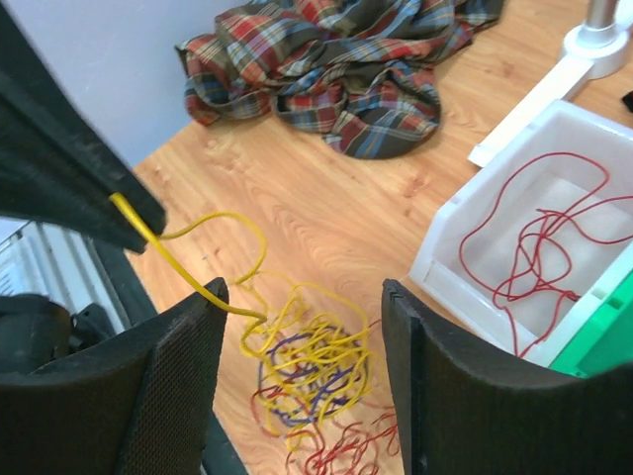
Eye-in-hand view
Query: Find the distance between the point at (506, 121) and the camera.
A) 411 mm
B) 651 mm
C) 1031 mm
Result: A) 411 mm
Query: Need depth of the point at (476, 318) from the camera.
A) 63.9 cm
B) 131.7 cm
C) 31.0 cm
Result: C) 31.0 cm
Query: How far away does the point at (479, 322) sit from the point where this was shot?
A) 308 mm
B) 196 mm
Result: A) 308 mm
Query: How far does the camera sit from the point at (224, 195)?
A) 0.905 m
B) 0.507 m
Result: B) 0.507 m
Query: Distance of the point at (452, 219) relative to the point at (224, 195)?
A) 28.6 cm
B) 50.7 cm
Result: A) 28.6 cm
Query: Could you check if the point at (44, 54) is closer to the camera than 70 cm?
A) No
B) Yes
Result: B) Yes
